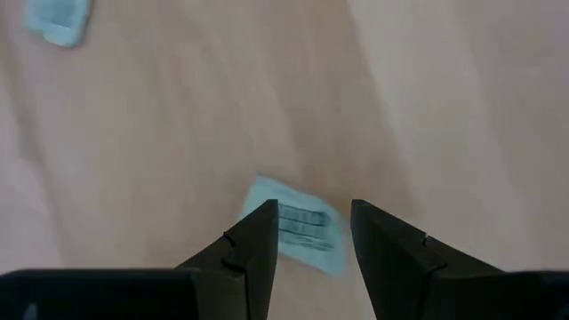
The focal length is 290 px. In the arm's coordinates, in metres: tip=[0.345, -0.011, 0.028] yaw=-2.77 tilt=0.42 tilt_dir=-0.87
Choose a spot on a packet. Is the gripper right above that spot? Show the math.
Packet: at (298, 233)
Spot straight below the gripper: (316, 200)
Error right in the picture ~ -0.009 m
Error up in the picture ~ -0.017 m
Picture right, in the arm's axes = (cos(yaw), sin(yaw)) = (cos(-2.77), sin(-2.77)) = (-0.932, -0.363)
Picture up, in the arm's axes = (-sin(yaw), cos(yaw)) = (0.363, -0.932)
Move = error right * picture right + error up * picture up = -0.009 * (-0.932, -0.363) + (-0.017) * (0.363, -0.932) = (0.002, 0.019) m
New position = tip + move = (0.345, -0.011) + (0.002, 0.019) = (0.347, 0.008) m
Length of the move = sqrt(0.002**2 + 0.019**2) = 0.019 m
Lined up (within 0.02 m)? 0.019 < 0.02, so yes
